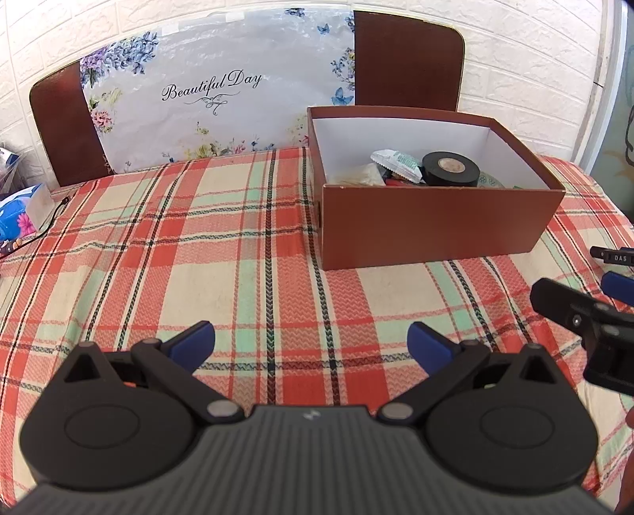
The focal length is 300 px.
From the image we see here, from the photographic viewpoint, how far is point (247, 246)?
0.321 m

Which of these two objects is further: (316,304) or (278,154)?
(278,154)

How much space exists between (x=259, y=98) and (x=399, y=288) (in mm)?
367

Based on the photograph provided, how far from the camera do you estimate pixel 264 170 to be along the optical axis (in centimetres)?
42.8

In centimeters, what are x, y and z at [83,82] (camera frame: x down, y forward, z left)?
(-30.8, 33.8, 39.6)

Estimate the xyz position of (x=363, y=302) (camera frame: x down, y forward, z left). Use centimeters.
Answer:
(4.2, 26.9, -5.1)

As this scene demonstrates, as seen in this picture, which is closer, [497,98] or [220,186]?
[220,186]

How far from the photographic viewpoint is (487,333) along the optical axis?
23.9 cm

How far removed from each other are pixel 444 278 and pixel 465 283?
2.4cm

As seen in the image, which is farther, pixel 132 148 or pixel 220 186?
pixel 132 148

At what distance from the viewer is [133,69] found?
0.352m

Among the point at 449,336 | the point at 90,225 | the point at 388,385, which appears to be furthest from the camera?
the point at 90,225

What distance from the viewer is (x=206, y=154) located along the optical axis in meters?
0.492

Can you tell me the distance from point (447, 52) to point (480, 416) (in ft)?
1.829

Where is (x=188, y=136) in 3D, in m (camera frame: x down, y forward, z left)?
(-0.211, 0.461, 0.210)

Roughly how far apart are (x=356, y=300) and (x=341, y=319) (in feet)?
0.084

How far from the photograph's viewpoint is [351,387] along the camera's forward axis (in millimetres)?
213

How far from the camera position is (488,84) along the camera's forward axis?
0.442 metres

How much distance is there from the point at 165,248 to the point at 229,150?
24.7cm

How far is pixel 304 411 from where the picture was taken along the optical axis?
0.058 m

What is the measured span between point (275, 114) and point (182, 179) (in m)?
0.186

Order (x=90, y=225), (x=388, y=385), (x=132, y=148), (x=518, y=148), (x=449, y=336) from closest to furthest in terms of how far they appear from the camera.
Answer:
(x=388, y=385) → (x=449, y=336) → (x=518, y=148) → (x=90, y=225) → (x=132, y=148)

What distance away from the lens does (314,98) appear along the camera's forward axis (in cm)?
44.1
